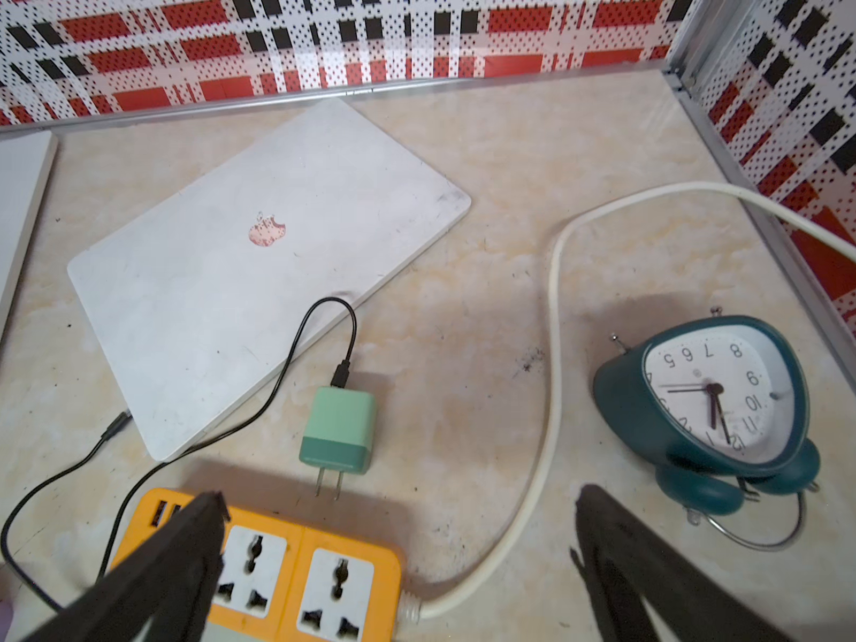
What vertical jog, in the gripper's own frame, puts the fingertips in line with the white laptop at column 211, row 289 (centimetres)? Down by 2.6 cm.
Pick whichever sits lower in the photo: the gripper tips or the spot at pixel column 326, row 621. The spot at pixel column 326, row 621.
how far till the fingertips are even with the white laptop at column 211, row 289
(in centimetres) ~21.0 cm.
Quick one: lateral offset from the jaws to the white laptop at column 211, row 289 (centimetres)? Left by 15.3 cm.
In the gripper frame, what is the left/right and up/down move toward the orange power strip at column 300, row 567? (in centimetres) Left by 5.1 cm / down by 11.0 cm.
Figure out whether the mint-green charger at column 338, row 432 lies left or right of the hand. Left.
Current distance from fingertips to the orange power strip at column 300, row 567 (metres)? ~0.132 m.
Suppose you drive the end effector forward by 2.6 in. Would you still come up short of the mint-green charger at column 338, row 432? Yes.
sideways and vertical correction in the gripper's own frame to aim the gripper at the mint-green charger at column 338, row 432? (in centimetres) Left by 3.6 cm / down by 7.5 cm.
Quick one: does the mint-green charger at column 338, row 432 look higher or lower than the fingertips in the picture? Higher.
